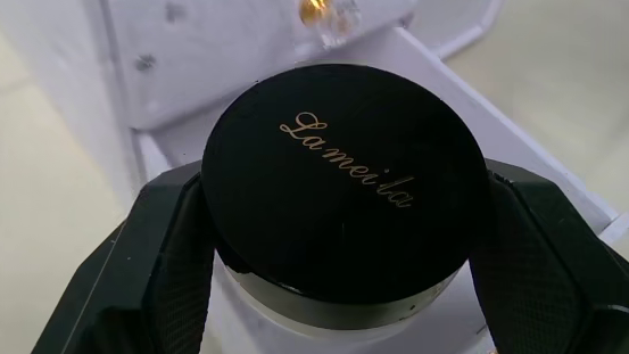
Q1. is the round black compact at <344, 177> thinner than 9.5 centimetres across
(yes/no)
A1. yes

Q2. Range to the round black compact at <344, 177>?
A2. The distance from the camera to the round black compact at <344, 177> is 7.8 centimetres.

